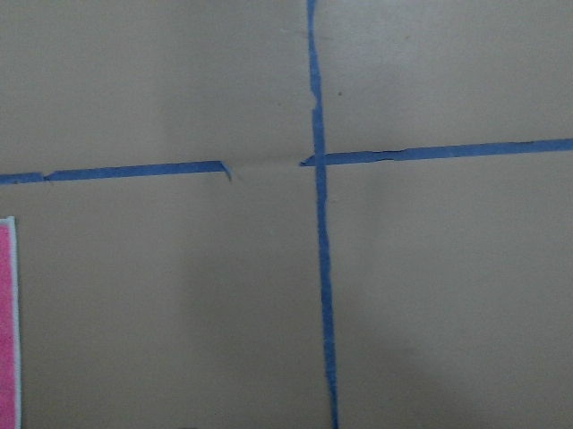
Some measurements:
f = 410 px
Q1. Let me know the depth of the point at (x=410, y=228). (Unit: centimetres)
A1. 36.3 cm

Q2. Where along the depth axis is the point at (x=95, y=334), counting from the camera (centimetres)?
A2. 39.9 cm

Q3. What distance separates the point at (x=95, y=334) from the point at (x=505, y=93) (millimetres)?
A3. 434 mm

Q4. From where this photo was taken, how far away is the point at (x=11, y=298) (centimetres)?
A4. 40.7 cm

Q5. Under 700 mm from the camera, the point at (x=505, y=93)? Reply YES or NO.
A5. YES

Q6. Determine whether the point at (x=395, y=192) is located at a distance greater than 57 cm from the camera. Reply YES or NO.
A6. NO

